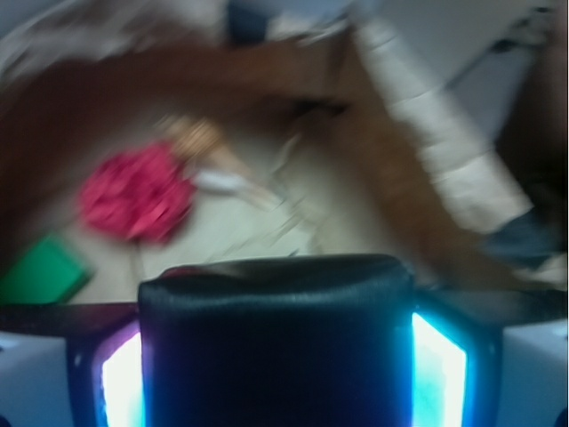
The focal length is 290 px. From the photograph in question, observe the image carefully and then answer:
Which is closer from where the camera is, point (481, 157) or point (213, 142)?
point (481, 157)

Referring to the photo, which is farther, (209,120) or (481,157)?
(209,120)

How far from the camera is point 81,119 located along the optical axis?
14.9cm

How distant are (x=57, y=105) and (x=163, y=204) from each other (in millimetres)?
70

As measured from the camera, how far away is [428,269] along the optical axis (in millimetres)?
184

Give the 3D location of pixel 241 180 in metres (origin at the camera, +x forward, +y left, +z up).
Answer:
(0.184, 0.018, 0.024)

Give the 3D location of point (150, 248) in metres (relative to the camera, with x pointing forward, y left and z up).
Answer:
(0.173, 0.071, -0.018)

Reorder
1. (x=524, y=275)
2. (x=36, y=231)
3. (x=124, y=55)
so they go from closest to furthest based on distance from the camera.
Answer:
(x=524, y=275), (x=124, y=55), (x=36, y=231)

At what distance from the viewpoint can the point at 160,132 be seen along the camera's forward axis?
0.546ft

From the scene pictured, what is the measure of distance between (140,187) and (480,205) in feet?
0.480

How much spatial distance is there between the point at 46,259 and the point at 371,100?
179 mm

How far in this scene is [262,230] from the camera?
0.620 ft

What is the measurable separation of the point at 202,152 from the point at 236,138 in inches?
1.32

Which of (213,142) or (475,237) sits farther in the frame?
(213,142)

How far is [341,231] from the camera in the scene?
19.7cm

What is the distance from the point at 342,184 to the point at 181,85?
0.389 feet

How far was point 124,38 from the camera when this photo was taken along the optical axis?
11.6cm

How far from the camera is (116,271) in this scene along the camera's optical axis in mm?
166

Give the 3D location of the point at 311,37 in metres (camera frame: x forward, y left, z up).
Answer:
(0.099, -0.014, 0.062)

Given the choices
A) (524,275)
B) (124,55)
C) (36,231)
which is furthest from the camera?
(36,231)

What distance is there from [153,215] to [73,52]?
0.078 meters

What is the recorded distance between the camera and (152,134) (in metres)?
0.168

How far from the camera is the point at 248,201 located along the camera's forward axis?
191 mm
